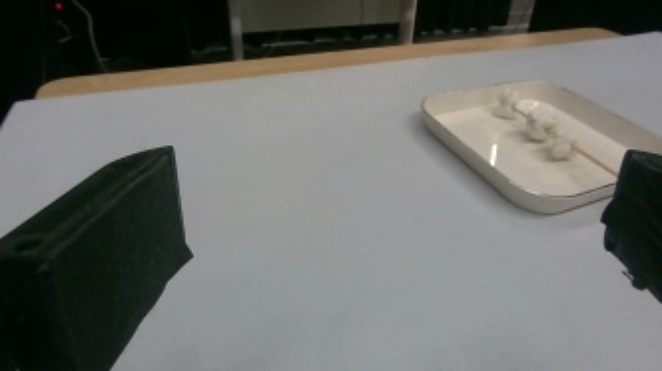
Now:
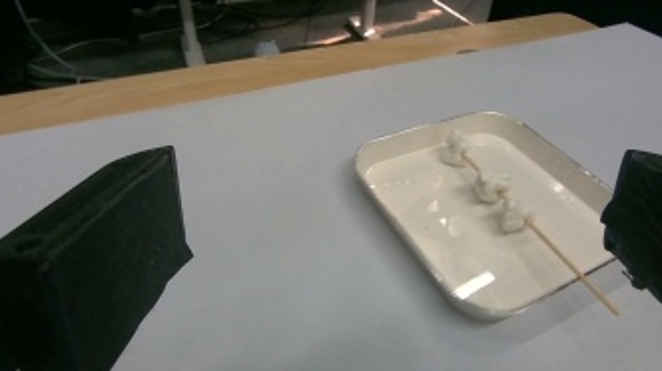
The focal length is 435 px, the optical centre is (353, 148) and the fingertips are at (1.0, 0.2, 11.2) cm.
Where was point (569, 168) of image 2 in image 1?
[607, 119]
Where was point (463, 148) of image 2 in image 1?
[513, 101]
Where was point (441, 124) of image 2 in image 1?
[493, 87]
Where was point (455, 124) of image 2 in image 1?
[505, 87]
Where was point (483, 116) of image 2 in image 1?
[529, 84]
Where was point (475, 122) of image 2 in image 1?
[522, 87]
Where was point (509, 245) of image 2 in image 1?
[558, 168]
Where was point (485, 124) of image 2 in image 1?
[531, 90]
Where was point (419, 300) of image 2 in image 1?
[485, 199]
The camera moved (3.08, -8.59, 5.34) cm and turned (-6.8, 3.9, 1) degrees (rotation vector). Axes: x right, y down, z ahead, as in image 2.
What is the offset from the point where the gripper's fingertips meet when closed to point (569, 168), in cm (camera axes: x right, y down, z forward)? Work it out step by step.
In image 1: (607, 119)
Lens distortion: small
Without the rotation = (607, 119) rotated by (6.8, -3.9, -1) degrees = (571, 64)
Shift in y = 64 − 168 = -104 px
Pixels from centre = 64 − 148 = -84 px
Depth = (focal length × move down − pixels from centre × move ahead) / shift = (435 × (-8.59) − (-84) × 5.34) / (-104) = (-3736.65 − (-448.56)) / (-104) = -3288.09 / (-104) = 31.6 cm
Right of the camera = (x − centre x) × depth / focal length = (569 − 353) × 31.6 / 435 = 15.7 cm
Down from the camera = (y − centre y) × depth / focal length = (168 − 148) × 31.6 / 435 = 1.5 cm
From the fingertips = (right, down, depth) − fingertips = (15.7, 1.5, 31.6) − (1.0, 0.2, 11.2) = (14.7, 1.3, 20.4) cm
Between the fingers? no
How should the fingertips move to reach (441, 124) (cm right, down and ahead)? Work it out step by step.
In image 1: (493, 87)
Lens distortion: small
Without the rotation = (493, 87) rotated by (6.8, -3.9, -1) degrees = (462, 33)
Shift in y = 33 − 124 = -91 px
Pixels from centre = 33 − 148 = -115 px
Depth = (focal length × move down − pixels from centre × move ahead) / shift = (435 × (-8.59) − (-115) × 5.34) / (-91) = (-3736.65 − (-614.1)) / (-91) = -3122.55 / (-91) = 34.3 cm
Right of the camera = (x − centre x) × depth / focal length = (441 − 353) × 34.3 / 435 = 6.9 cm
Down from the camera = (y − centre y) × depth / focal length = (124 − 148) × 34.3 / 435 = -1.9 cm
From the fingertips = (right, down, depth) − fingertips = (6.9, -1.9, 34.3) − (1.0, 0.2, 11.2) = (5.9, -2.1, 23.1) cm
Between the fingers? no
